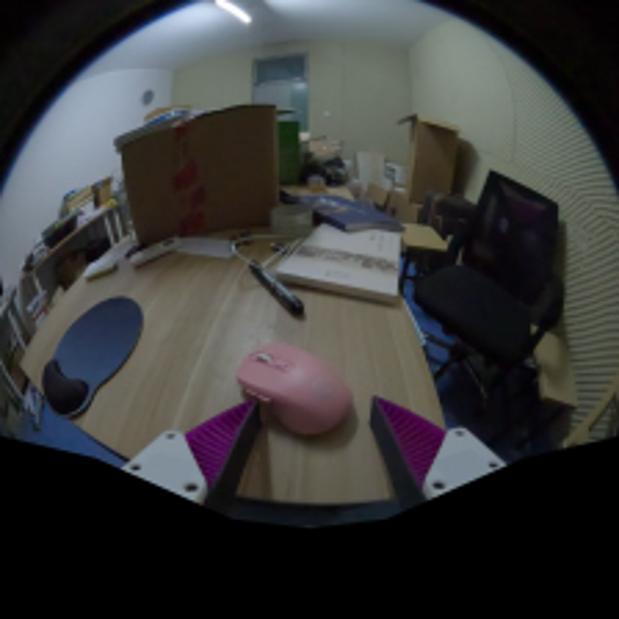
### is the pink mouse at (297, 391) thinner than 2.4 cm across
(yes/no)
no

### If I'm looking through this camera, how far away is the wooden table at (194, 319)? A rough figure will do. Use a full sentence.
Along the camera's viewing axis, the wooden table at (194, 319) is 30 cm out.

